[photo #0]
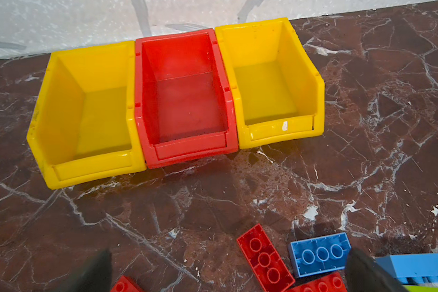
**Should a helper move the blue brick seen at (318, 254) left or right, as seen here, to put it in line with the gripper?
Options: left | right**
left

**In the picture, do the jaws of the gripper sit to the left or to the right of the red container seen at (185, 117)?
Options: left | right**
right

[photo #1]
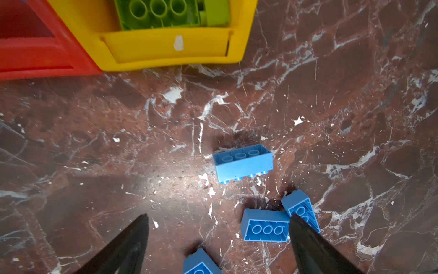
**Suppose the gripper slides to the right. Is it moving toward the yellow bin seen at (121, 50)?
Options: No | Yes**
No

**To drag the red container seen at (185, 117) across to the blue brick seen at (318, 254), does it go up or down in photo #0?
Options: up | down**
down

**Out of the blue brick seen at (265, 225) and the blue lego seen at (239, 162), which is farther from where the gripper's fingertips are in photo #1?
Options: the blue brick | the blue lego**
the blue brick

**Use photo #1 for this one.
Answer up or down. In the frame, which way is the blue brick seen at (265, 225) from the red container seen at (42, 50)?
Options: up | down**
down

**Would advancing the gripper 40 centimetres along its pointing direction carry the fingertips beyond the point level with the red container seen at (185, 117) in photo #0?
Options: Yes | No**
Yes

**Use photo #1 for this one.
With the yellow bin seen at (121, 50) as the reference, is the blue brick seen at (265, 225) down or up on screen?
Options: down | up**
down

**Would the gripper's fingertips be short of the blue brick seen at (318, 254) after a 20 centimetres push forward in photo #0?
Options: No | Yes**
No

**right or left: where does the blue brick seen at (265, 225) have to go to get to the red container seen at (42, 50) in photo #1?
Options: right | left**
left

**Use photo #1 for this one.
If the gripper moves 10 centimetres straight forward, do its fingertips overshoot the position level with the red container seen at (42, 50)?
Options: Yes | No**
Yes

